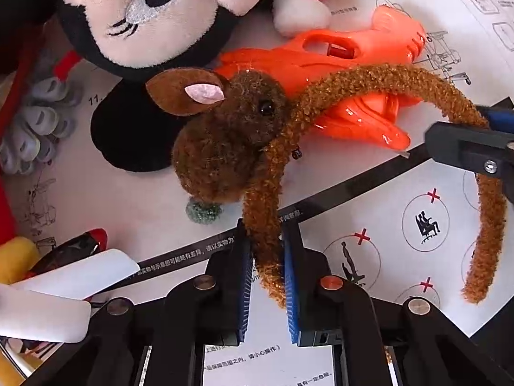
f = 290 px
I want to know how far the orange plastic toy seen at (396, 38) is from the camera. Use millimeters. 135
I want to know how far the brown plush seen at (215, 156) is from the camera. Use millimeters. 101
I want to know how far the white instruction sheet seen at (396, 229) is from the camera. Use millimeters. 126
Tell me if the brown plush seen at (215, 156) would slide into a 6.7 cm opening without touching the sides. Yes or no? yes
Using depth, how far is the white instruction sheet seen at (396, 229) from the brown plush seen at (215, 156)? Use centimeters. 9.2
